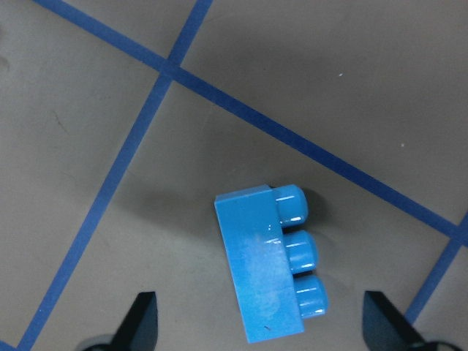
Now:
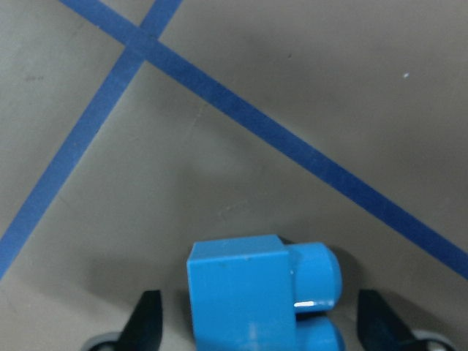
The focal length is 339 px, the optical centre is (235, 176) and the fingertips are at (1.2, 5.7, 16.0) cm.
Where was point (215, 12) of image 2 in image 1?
[215, 44]
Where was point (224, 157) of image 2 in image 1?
[228, 138]
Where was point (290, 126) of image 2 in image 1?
[269, 114]
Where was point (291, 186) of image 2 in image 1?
[273, 153]
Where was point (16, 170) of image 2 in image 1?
[99, 156]
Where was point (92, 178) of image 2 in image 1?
[147, 158]
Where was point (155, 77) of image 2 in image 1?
[180, 90]
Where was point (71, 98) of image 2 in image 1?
[129, 108]
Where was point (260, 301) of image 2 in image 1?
[259, 219]
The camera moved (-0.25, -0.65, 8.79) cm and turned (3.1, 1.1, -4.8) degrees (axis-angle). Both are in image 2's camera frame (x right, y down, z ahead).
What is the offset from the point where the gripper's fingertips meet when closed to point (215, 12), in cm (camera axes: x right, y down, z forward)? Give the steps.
Match in image 1: (215, 44)
Lens distortion: small
With the camera's turn undone = (215, 44) rotated by (-3.1, -1.1, 4.8) degrees = (219, 63)
Disparity in y = 63 - 12 = 51 px
Pixels from centre = 63 - 176 = -113 px
Depth = (focal length * move down - pixels from centre * move ahead) / disparity = (339 * (-0.65) - (-113) * 8.79) / 51 = (-220.35 - (-993.27)) / 51 = 772.92 / 51 = 15.2 cm
Right of the camera = (x - centre x) * depth / focal length = (215 - 235) * 15.2 / 339 = -0.9 cm
Down from the camera = (y - centre y) * depth / focal length = (12 - 176) * 15.2 / 339 = -7.4 cm
From the fingertips = (right, down, depth) - fingertips = (-0.9, -7.4, 15.2) - (1.2, 5.7, 16.0) = (-2.1, -13.1, -0.8) cm
Between the fingers? no
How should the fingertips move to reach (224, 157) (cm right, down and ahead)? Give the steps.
Match in image 1: (228, 138)
Lens distortion: small
With the camera's turn undone = (228, 138) rotated by (-3.1, -1.1, 4.8) degrees = (224, 156)
Disparity in y = 156 - 157 = -1 px, too small to triangulate
Estimated depth ≈ 15.1 cm
Right of the camera = (x - centre x) * depth / focal length = (224 - 235) * 15.1 / 339 = -0.5 cm
Down from the camera = (y - centre y) * depth / focal length = (157 - 176) * 15.1 / 339 = -0.8 cm
From the fingertips = (right, down, depth) - fingertips = (-0.5, -0.8, 15.1) - (1.2, 5.7, 16.0) = (-1.7, -6.5, -0.9) cm
Between the fingers? no
